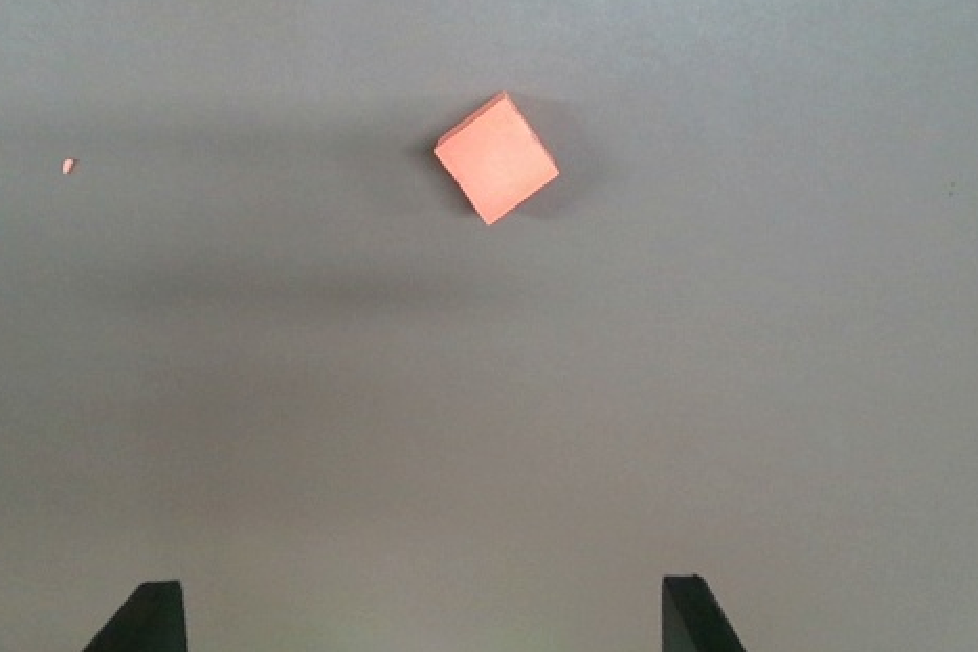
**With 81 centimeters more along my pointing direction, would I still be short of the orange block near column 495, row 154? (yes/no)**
no

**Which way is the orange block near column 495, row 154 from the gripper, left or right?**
right

